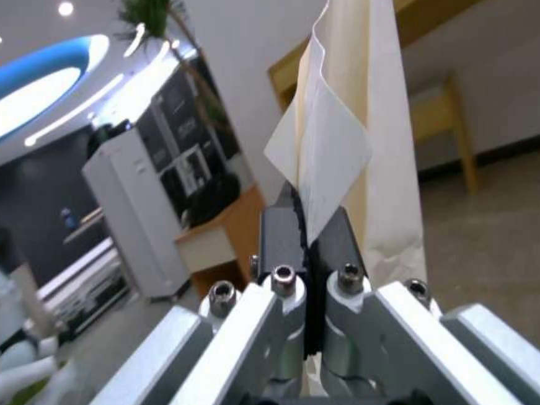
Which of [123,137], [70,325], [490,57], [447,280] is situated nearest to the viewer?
[447,280]

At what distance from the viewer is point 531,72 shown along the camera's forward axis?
1283mm

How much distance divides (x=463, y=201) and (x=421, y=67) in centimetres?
54.2

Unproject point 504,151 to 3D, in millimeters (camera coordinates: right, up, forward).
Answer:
(1112, 183, 1422)

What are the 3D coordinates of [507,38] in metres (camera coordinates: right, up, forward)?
(1.021, 0.528, 1.291)

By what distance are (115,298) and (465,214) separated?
3302 mm

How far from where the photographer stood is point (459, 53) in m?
1.405

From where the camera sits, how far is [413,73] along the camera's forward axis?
1539mm

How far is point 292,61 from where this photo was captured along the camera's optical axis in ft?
4.310

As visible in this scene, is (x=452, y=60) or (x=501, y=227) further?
(x=452, y=60)

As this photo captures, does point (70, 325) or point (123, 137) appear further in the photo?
point (70, 325)

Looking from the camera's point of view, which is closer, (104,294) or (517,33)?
(517,33)

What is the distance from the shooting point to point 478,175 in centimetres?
143.9

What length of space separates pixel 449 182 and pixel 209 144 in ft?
7.349

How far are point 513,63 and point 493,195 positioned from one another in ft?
1.478

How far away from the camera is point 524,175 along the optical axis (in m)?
1.251

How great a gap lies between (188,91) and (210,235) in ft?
6.502

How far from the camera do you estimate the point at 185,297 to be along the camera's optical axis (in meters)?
2.315

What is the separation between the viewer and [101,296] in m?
3.229

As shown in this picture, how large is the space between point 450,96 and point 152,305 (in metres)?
2.383

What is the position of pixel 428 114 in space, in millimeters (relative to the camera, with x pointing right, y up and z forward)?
(699, 291, 1328)

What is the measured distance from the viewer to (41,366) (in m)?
1.516

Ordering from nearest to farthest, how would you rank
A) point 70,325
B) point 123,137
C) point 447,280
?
1. point 447,280
2. point 123,137
3. point 70,325
